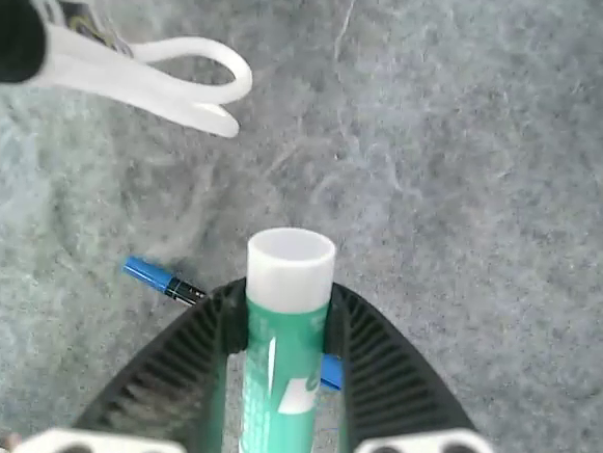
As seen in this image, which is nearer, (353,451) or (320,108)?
(353,451)

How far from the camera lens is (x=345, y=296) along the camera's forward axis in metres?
0.128

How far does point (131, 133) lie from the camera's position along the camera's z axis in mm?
232

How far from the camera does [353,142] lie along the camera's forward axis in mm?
222

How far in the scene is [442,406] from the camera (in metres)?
0.087

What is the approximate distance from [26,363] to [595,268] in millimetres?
299

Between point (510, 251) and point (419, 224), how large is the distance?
4.5cm

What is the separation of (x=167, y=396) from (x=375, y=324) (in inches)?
1.98

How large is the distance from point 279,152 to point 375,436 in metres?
0.163

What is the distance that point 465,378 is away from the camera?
23.8cm

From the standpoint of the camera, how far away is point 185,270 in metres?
0.242

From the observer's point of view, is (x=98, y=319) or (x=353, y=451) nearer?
(x=353, y=451)

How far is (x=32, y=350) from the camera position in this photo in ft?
0.852

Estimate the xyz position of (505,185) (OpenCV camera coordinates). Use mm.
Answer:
(96, -19, 218)

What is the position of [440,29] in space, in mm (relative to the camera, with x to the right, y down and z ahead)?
(62, -88, 208)

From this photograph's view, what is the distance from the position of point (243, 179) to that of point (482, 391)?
0.162 meters

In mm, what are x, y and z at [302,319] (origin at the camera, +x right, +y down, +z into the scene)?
(0, 23, 118)

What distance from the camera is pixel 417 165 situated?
221mm

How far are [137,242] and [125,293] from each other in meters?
0.029

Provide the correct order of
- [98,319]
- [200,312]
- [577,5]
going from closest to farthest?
[200,312], [577,5], [98,319]

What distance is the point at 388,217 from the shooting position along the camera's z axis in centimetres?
22.7

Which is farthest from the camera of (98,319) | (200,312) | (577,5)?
(98,319)

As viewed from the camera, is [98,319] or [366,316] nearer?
[366,316]
